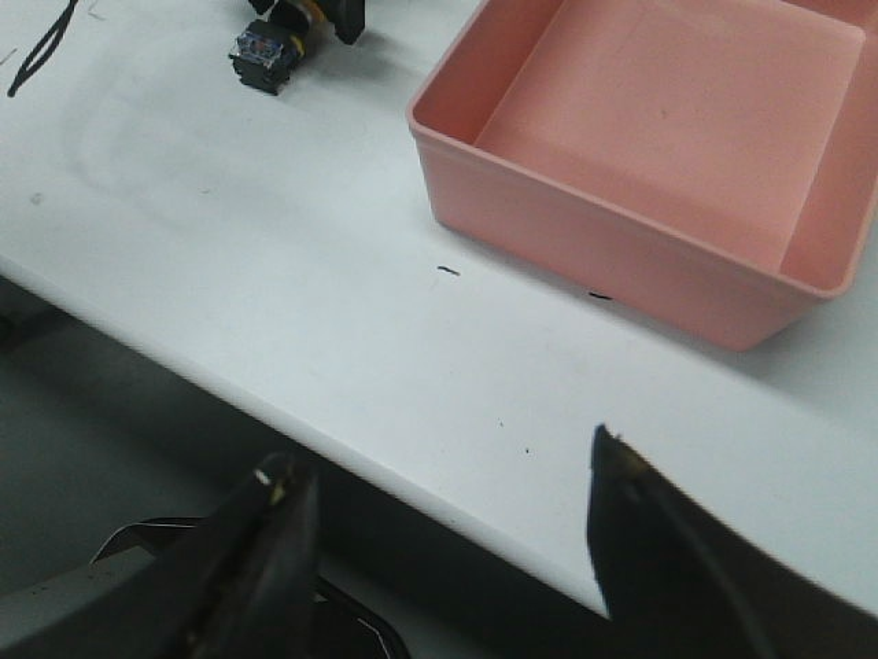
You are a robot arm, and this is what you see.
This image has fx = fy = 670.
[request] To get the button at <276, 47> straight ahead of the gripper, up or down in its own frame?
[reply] up
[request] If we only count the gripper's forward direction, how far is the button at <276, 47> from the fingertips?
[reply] approx. 0.424 m
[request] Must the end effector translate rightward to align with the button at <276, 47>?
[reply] no
